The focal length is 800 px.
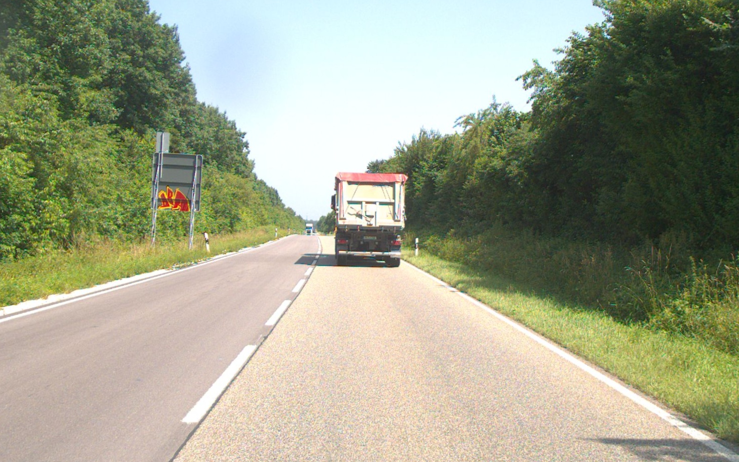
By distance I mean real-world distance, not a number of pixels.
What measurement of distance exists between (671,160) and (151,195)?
30.6m

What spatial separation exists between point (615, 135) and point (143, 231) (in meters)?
22.5

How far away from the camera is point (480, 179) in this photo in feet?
149

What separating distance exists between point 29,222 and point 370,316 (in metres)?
15.9

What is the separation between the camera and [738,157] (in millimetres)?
15764

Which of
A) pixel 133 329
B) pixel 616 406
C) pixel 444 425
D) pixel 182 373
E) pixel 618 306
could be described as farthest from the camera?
pixel 618 306

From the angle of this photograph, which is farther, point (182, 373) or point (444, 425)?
point (182, 373)

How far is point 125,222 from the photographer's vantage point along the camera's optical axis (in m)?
36.0

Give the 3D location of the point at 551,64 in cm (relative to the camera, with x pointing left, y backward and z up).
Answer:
(-627, -2752, 546)

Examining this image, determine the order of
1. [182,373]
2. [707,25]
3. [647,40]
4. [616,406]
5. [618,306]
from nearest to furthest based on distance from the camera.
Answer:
[616,406]
[182,373]
[618,306]
[707,25]
[647,40]

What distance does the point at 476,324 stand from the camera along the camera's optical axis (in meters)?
12.9

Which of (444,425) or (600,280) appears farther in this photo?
(600,280)

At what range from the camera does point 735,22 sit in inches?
589

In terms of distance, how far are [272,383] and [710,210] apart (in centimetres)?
1203

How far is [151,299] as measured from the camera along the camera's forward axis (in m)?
15.7

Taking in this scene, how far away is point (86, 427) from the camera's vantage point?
19.9 ft

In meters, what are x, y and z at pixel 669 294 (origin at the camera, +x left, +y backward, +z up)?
(-5.09, -13.59, -1.04)

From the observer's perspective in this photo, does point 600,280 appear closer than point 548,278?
Yes

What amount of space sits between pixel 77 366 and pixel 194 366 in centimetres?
119

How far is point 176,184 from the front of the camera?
37285 mm

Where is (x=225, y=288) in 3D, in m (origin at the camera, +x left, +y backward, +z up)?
(3.32, -18.63, -1.27)

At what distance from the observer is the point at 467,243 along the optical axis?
33.8 meters

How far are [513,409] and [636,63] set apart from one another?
12871 mm
